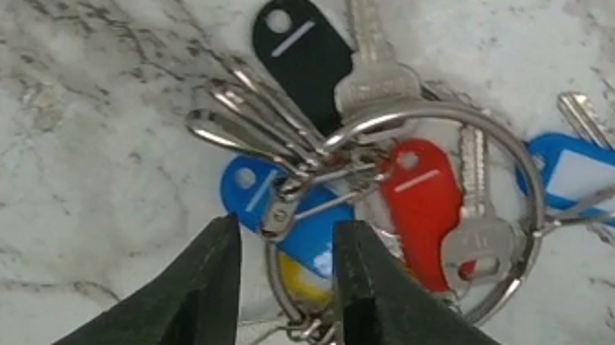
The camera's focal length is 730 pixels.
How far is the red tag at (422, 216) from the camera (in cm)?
21.9
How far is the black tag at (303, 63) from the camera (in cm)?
20.3
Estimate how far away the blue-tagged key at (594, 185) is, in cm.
22.3
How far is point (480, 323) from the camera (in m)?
0.227
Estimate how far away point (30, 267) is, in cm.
20.8
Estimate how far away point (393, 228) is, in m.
0.218
